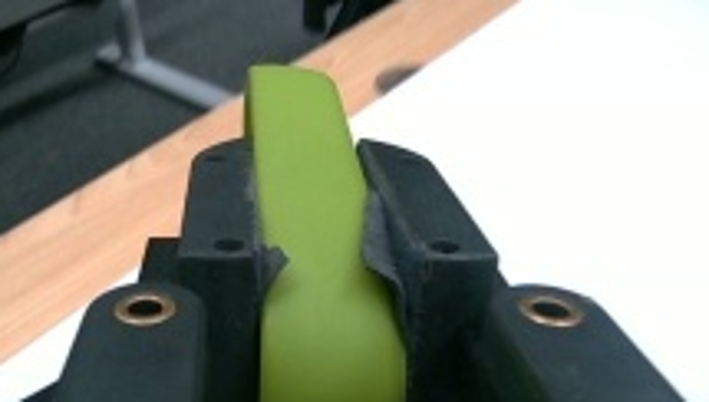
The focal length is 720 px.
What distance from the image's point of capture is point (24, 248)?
357 mm

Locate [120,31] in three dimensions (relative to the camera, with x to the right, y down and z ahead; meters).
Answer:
(-0.588, -0.425, 1.747)

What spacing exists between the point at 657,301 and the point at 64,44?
6.607 ft

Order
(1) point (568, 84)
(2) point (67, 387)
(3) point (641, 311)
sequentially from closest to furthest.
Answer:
(2) point (67, 387), (3) point (641, 311), (1) point (568, 84)

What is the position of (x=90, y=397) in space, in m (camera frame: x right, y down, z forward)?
(-0.024, 0.018, 0.061)

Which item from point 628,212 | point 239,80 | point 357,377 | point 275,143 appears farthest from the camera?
point 239,80

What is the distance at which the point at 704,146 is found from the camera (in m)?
0.403

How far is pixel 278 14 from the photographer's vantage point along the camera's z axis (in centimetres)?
210.8

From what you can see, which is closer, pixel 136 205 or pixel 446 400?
pixel 446 400

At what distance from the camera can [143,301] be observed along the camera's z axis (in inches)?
3.04

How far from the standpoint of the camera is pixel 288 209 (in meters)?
0.101

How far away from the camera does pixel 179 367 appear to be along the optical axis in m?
0.067

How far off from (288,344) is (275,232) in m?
0.019

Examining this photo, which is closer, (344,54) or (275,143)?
(275,143)

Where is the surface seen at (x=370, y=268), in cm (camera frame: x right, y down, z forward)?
(0.2, 0.9, 9.2)

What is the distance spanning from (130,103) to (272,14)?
22.63 inches

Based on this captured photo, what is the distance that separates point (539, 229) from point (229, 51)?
1675 millimetres

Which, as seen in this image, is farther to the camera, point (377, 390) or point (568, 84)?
point (568, 84)

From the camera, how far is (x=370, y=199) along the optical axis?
10.5 cm

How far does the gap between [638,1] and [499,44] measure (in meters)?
0.122

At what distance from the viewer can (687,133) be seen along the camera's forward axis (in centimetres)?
41.3

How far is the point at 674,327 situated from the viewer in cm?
30.1
